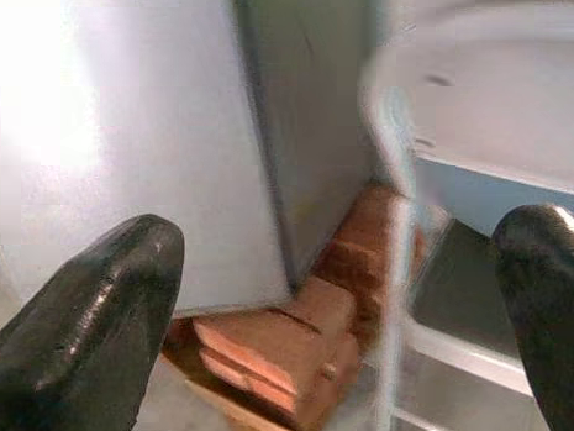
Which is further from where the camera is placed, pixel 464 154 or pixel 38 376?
pixel 464 154

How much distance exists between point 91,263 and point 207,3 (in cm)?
48.3

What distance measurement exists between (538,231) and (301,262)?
0.744 meters

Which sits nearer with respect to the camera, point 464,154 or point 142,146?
point 464,154

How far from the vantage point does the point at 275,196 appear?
68.6 cm

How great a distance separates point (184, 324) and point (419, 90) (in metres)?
0.790

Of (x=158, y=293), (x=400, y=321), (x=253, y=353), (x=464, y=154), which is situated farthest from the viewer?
(x=253, y=353)

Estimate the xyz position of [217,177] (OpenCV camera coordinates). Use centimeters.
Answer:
(-8.8, -4.9, 63.9)

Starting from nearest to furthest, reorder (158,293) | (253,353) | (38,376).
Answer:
(38,376) → (158,293) → (253,353)

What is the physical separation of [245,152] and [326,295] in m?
0.346

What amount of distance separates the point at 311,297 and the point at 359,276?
13.1 centimetres

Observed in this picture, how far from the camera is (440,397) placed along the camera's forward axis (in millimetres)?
874

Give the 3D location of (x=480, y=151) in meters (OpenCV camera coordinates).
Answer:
(0.159, -0.053, 0.404)

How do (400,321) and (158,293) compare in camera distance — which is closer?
(158,293)

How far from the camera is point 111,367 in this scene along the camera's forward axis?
0.069 meters

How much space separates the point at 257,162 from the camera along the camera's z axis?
0.622 m

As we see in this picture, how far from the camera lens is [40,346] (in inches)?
2.40

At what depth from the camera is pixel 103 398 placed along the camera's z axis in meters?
0.067

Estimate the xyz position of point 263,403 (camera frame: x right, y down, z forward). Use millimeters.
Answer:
(-40, 320, 842)

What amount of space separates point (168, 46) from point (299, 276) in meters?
0.433

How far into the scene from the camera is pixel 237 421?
0.873 metres

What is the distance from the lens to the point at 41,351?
0.198 ft

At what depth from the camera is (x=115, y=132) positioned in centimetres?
61.5
